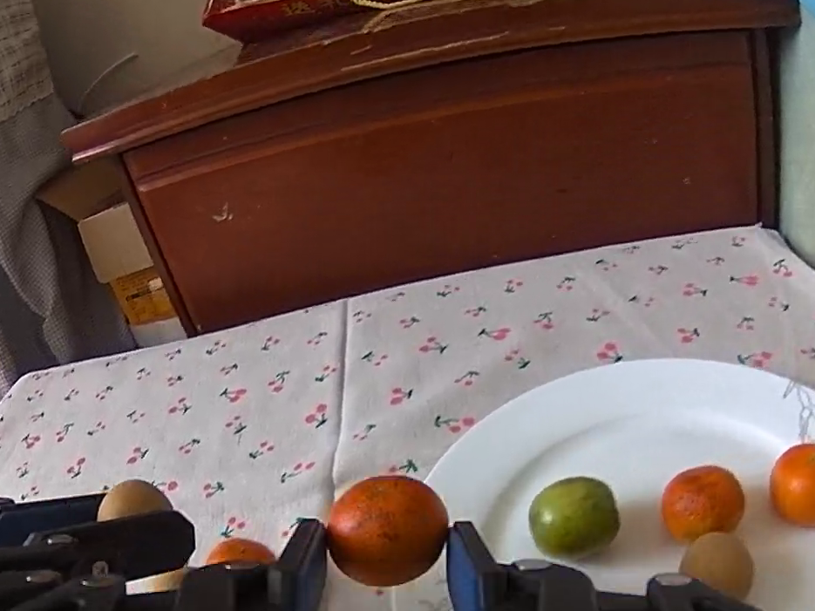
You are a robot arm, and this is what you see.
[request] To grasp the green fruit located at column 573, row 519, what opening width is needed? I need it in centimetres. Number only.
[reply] 3.1
